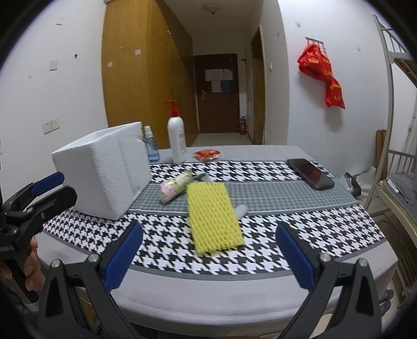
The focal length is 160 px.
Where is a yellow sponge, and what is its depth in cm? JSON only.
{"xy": [213, 217], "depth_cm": 23.0}
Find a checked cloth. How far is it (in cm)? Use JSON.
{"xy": [299, 222], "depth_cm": 24.6}
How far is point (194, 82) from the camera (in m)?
3.378
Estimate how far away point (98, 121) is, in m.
1.311
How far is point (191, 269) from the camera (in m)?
0.190
